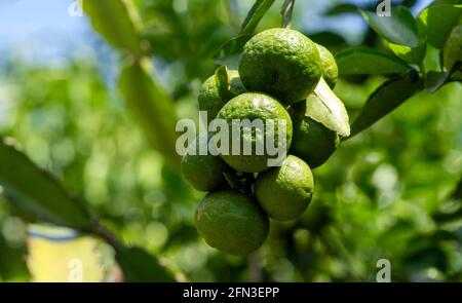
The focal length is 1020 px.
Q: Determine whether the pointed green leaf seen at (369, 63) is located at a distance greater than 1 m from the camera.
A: no
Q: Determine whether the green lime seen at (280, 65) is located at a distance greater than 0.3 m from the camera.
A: yes
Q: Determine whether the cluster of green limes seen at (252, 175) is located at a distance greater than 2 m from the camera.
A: no
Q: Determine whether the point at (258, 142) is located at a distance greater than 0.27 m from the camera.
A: yes
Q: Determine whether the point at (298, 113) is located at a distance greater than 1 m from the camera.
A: no
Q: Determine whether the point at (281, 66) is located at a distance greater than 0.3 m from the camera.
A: yes
